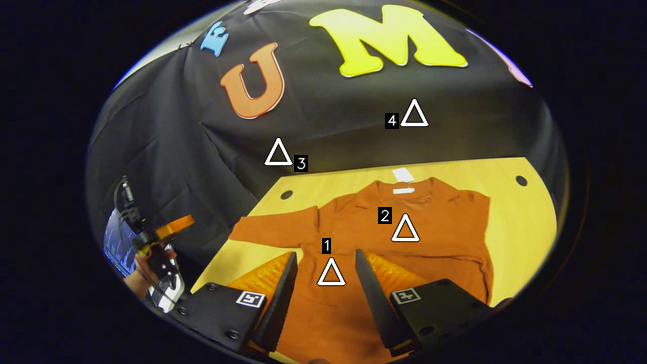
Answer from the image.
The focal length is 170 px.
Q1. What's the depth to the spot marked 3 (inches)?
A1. 25.0 in.

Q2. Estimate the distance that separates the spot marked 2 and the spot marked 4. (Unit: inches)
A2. 13.4 in.

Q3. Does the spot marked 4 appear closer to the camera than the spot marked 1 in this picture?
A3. Nope.

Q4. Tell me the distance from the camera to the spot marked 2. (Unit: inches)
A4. 12.2 in.

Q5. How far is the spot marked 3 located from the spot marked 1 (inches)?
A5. 21.0 in.

